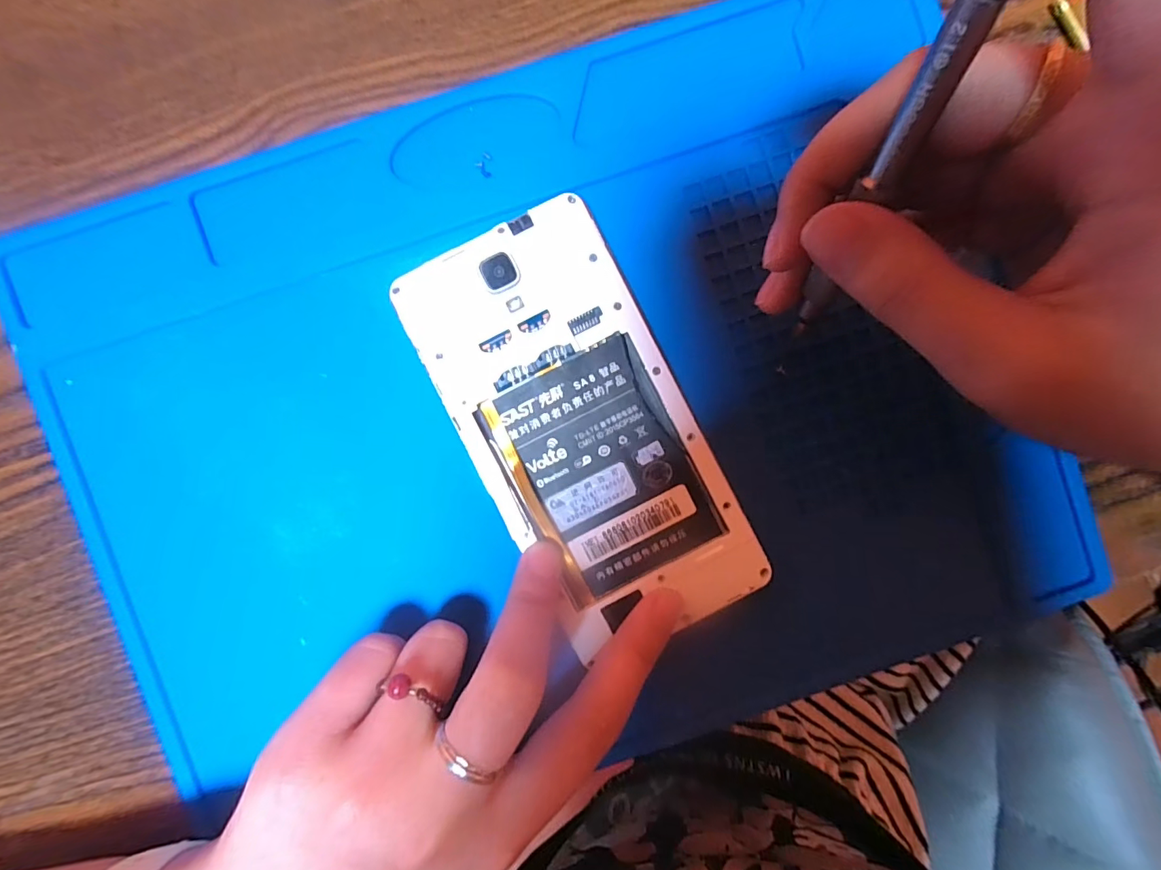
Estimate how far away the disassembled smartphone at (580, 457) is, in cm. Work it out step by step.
Edges: (488, 230), (688, 624)
True size across the view ≈ 14.3 cm
Size in pixels = √((688 − 488)² + (624 − 230)²) = 442 px
Focal length ≈ 490 px
Distance from the camera = focal length × true size ÷ size in pixels = 490 × 14.3 ÷ 442 = 15.9 cm
